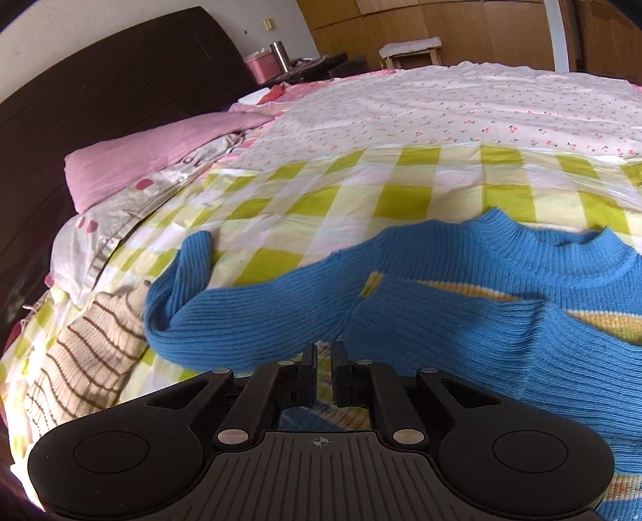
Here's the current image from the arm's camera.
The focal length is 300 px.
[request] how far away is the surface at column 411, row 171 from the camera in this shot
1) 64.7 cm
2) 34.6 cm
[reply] 2
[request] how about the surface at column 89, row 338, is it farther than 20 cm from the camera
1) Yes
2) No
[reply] 1
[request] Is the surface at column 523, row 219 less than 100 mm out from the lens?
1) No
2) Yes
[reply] 1
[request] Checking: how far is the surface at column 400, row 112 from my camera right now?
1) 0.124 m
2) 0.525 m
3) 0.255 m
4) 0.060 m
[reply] 2
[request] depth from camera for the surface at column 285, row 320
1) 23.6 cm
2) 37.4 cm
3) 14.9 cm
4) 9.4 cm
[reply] 1
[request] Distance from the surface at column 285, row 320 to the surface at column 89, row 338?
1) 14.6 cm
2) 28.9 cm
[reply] 2
